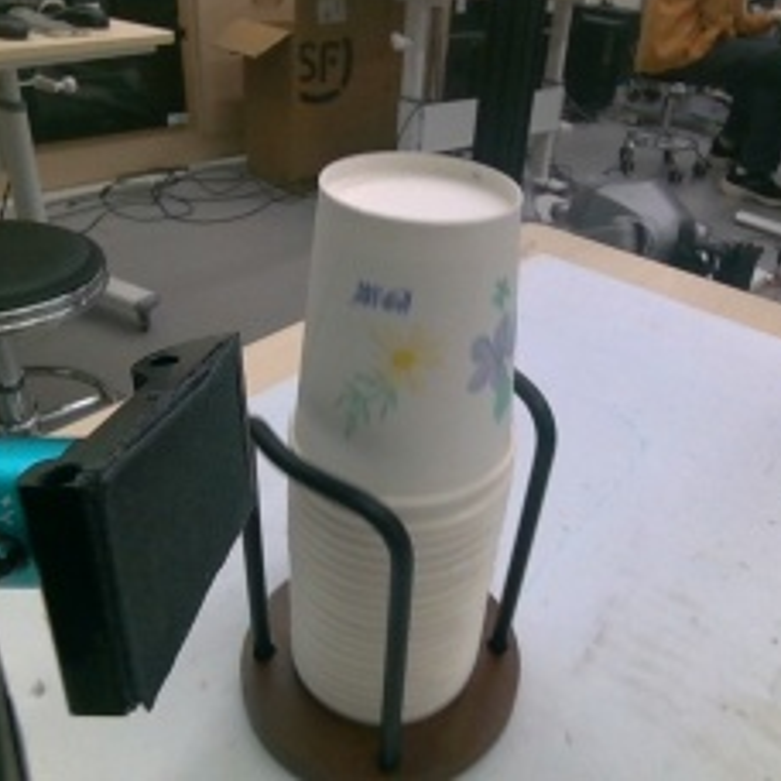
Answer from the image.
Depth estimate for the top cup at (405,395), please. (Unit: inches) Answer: ~7.6 inches
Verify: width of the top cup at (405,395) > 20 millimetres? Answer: yes
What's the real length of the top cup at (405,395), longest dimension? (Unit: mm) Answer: ~92 millimetres
